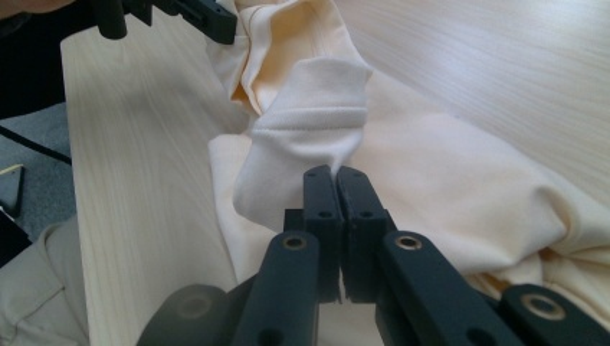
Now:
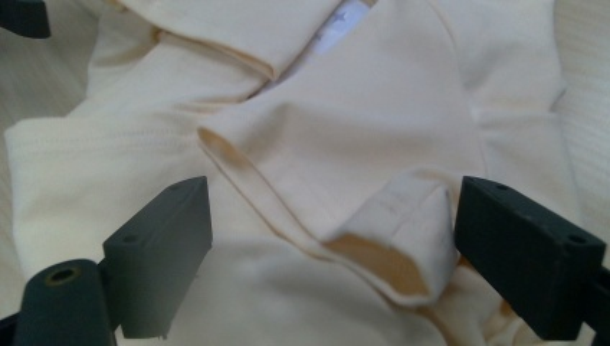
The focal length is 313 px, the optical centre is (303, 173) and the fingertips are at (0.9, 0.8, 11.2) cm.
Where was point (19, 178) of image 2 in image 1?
[219, 170]
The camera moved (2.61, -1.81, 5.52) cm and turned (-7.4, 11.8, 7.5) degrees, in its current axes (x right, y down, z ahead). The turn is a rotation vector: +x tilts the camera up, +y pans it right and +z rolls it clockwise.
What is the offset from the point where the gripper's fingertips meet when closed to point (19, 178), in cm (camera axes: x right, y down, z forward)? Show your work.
Same point in image 1: (219, 170)
Lens distortion: small
With the camera's turn undone = (219, 170) rotated by (7.4, -11.8, -7.5) degrees = (141, 144)
Disparity in x = 141 - 19 = 122 px
Pixels from centre = 141 - 303 = -162 px
Depth = (focal length × move right - pixels from centre × move ahead) / disparity = (313 × 2.61 - (-162) × 5.52) / 122 = (816.93 - (-894.24)) / 122 = 1711.17 / 122 = 14.0 cm
Right of the camera = (x - centre x) × depth / focal length = (19 - 303) × 14.0 / 313 = -12.7 cm
Down from the camera = (y - centre y) × depth / focal length = (178 - 173) × 14.0 / 313 = 0.2 cm
Offset = (right, down, depth) - fingertips = (-12.7, 0.2, 14.0) - (0.9, 0.8, 11.2) = (-13.6, -0.6, 2.8) cm
Between the fingers? no
